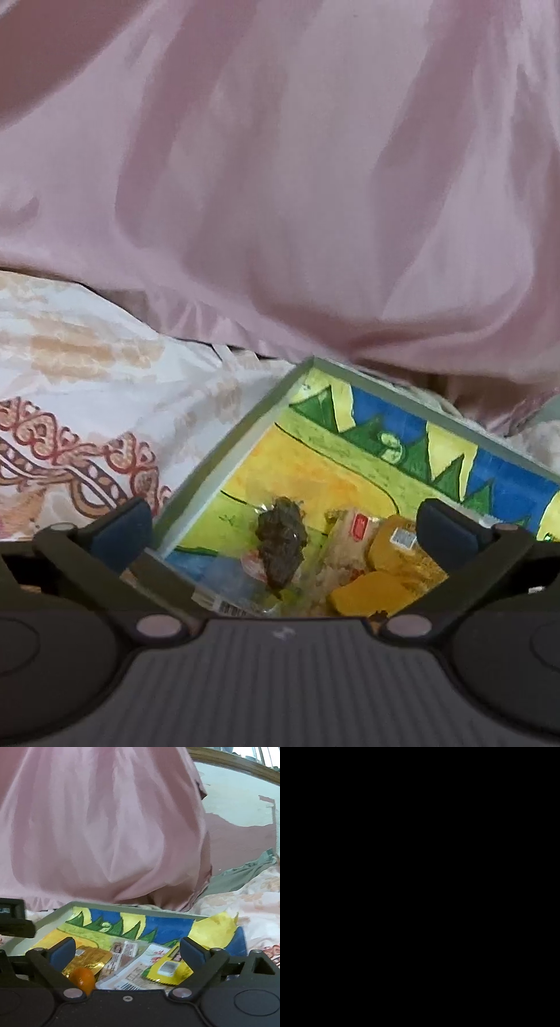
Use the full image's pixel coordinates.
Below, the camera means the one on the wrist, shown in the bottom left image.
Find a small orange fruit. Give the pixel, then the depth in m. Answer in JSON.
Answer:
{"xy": [82, 978], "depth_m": 0.161}

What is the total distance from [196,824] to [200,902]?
201 millimetres

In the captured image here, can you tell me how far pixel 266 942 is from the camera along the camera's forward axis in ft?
0.753

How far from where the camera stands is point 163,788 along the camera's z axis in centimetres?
44.5

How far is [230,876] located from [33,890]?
64.6cm

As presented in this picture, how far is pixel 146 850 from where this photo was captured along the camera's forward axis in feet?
1.631

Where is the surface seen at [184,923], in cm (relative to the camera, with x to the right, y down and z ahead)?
(8.5, 6.8, 34.4)

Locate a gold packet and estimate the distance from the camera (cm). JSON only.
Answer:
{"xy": [91, 958], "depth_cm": 22.2}

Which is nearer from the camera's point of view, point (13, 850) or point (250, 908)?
point (250, 908)

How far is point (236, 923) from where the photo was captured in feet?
0.956

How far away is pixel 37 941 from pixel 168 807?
0.431m

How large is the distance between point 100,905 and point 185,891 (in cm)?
24.4

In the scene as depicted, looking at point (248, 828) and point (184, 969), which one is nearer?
point (184, 969)

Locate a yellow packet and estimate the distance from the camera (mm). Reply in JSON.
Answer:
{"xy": [167, 968], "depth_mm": 184}

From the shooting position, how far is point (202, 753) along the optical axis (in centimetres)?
55.5

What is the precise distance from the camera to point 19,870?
51.1 cm

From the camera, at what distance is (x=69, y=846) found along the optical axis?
0.496 meters

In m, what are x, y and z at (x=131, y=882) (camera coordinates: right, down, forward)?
(-0.025, -0.012, 0.533)

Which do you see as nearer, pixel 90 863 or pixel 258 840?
pixel 90 863

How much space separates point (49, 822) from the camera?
47.5cm

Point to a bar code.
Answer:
[129, 986]
